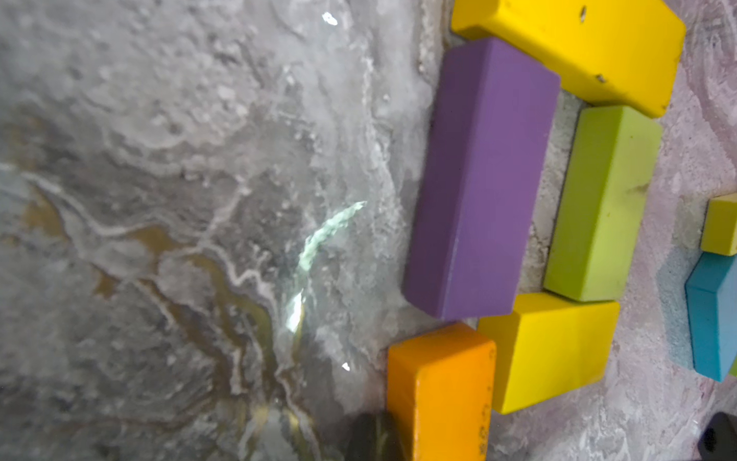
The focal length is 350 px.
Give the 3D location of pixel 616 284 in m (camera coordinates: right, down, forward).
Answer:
(0.091, 0.018, 0.126)

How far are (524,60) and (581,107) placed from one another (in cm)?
5.5

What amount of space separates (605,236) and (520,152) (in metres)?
0.05

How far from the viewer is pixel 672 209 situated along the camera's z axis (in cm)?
17.4

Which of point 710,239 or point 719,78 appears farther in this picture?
point 710,239

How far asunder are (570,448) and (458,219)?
153 mm

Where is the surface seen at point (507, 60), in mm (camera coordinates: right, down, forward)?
(31, -36, 78)

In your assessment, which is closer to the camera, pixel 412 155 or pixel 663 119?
pixel 412 155

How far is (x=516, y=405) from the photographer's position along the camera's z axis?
0.11 m

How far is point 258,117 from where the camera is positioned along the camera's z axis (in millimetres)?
68

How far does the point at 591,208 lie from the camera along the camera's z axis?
11.4cm

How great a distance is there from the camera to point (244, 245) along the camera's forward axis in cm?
7.2

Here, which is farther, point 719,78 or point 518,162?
point 719,78

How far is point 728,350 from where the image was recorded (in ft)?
0.74

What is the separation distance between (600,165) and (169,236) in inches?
4.84

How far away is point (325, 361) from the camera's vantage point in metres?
0.09

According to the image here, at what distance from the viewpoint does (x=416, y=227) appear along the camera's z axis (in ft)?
0.30
